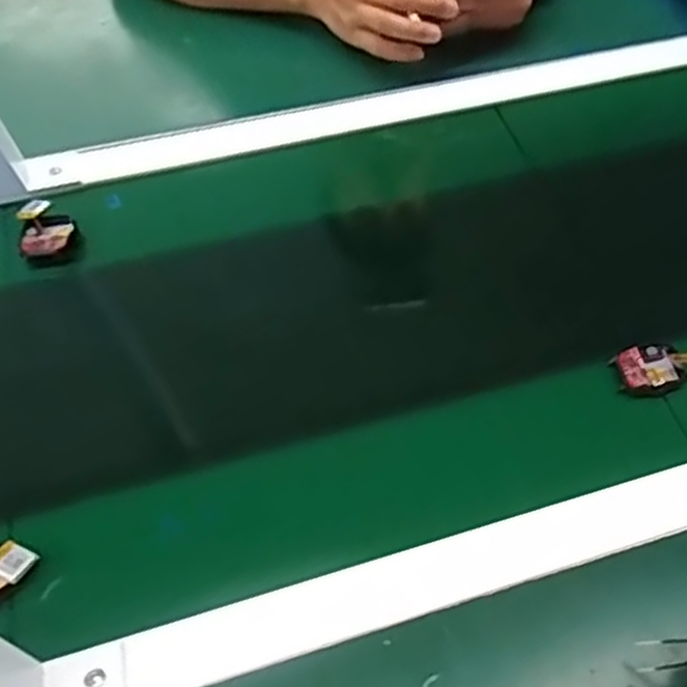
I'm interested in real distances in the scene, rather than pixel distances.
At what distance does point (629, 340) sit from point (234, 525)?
1.731 feet

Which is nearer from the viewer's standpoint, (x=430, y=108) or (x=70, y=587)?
(x=70, y=587)

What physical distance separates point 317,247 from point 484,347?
0.23 m

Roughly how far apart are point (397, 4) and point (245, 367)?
1.496 feet

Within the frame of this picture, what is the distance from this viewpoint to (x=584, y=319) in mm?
856

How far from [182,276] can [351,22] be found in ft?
1.14

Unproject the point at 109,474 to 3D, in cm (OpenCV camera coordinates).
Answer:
(-26.3, 16.2, 95.3)

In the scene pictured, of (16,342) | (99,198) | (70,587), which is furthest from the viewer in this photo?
(16,342)

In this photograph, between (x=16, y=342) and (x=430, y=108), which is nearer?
(x=430, y=108)

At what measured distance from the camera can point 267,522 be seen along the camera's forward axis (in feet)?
1.59

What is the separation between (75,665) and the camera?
1.351 ft

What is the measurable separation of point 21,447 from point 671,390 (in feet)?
2.26

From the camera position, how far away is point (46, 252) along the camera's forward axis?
63.6 centimetres

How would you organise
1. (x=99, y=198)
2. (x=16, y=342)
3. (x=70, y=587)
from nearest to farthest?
(x=70, y=587) → (x=99, y=198) → (x=16, y=342)

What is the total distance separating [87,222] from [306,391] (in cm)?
39.2

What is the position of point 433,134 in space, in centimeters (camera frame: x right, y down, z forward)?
(9.8, -20.2, 79.3)

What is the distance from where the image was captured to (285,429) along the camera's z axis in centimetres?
100.2

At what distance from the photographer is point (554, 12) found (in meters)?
0.79

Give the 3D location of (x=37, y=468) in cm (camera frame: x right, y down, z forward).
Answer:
(-31.9, 14.6, 89.9)

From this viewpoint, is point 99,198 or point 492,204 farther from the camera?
point 492,204

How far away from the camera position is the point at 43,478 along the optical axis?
0.90 meters

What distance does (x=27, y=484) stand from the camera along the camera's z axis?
89.3cm

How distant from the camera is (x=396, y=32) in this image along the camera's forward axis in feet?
2.33
